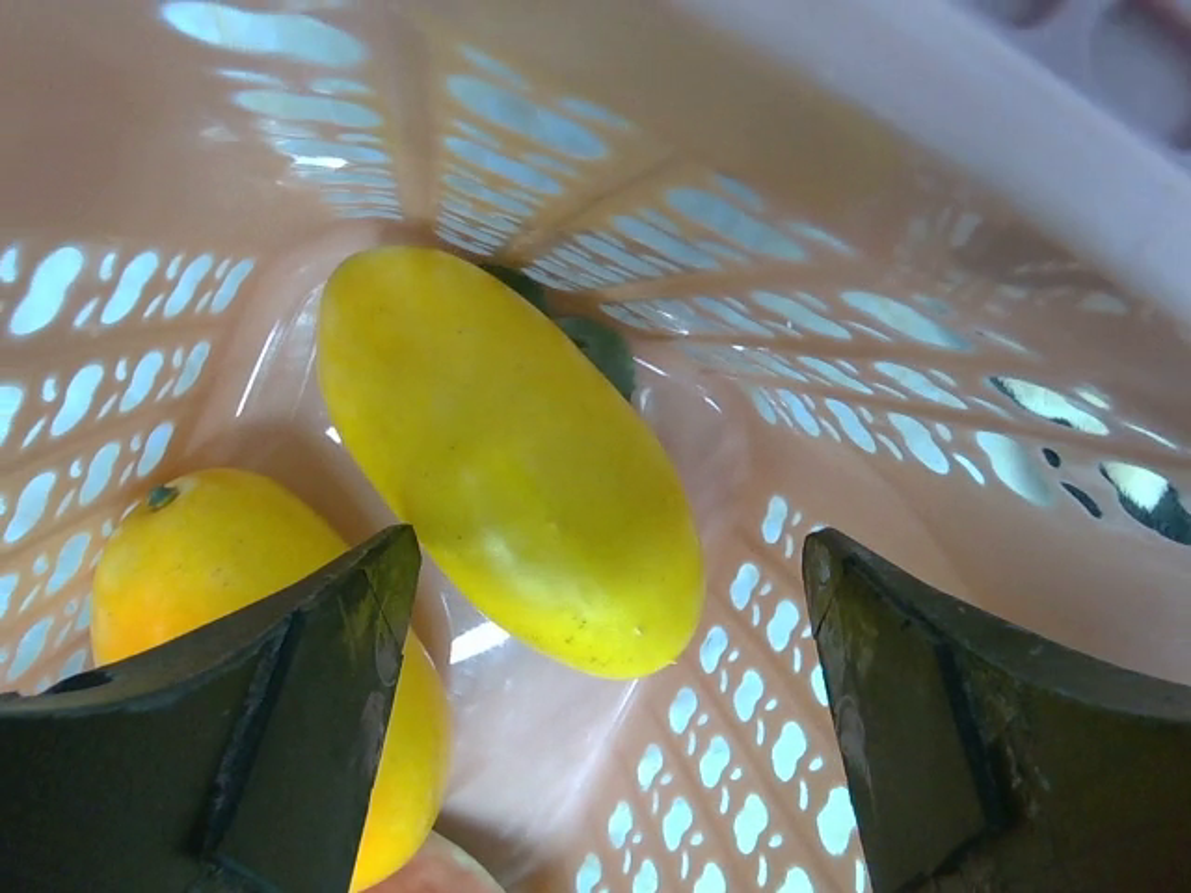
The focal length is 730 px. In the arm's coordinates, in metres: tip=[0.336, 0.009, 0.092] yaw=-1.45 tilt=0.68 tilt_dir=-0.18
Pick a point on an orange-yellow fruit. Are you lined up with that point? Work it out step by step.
Orange-yellow fruit: at (196, 559)
Going straight down, the gripper lands at: (609, 541)
Error right in the image ≈ -0.084 m
Error up in the image ≈ -0.003 m
Image right, in the arm's axes = (cos(yaw), sin(yaw)) = (cos(-1.45), sin(-1.45)) = (0.121, -0.993)
Image up, in the arm's axes = (-sin(yaw), cos(yaw)) = (0.993, 0.121)
Move = error right × image right + error up × image up = -0.084 × (0.121, -0.993) + (-0.003) × (0.993, 0.121) = (-0.013, 0.083) m
New position = tip + move = (0.336, 0.009) + (-0.013, 0.083) = (0.323, 0.092) m
Length of the move = √((-0.013)² + 0.083²) = 0.084 m
Lined up (within 0.02 m)? 0.084 ≥ 0.02, so no
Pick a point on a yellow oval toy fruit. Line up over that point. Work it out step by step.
Yellow oval toy fruit: at (503, 456)
Going straight down, the gripper lands at: (609, 541)
Error right in the image ≈ -0.020 m
Error up in the image ≈ 0.019 m
Image right, in the arm's axes = (cos(yaw), sin(yaw)) = (cos(-1.45), sin(-1.45)) = (0.121, -0.993)
Image up, in the arm's axes = (-sin(yaw), cos(yaw)) = (0.993, 0.121)
Move = error right × image right + error up × image up = -0.020 × (0.121, -0.993) + 0.019 × (0.993, 0.121) = (0.016, 0.022) m
New position = tip + move = (0.336, 0.009) + (0.016, 0.022) = (0.352, 0.031) m
Length of the move = √(0.016² + 0.022²) = 0.027 m
Already lined up (within 0.02 m)? 0.027 ≥ 0.02, so no
